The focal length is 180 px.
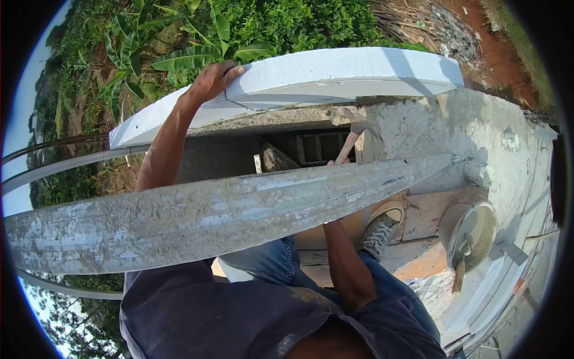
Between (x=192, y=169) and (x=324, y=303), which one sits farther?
(x=192, y=169)

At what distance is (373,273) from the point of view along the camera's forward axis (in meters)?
0.38

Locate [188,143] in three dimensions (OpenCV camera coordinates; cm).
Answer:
(-61.7, -24.6, 105.3)

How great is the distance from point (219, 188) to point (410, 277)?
813 mm

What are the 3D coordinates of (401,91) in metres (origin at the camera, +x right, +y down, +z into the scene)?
(0.387, -0.299, 0.465)

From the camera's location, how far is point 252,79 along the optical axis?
1.136ft

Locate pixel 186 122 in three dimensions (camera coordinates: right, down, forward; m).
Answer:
(-0.187, -0.111, 0.299)

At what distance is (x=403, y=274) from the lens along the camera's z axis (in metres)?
0.55

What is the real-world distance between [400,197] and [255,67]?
540 mm

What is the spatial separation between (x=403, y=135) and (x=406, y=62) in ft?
0.94

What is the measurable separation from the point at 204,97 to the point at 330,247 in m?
0.42

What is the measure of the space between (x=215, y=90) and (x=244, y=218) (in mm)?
349

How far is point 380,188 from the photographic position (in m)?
0.13

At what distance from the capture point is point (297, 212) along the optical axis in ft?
0.29

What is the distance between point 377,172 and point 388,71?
30.8cm

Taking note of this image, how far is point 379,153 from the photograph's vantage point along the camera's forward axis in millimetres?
586

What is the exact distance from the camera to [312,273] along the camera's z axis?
25.25 inches

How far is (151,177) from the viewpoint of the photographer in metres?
0.24

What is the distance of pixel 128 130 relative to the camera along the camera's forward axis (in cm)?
44.9
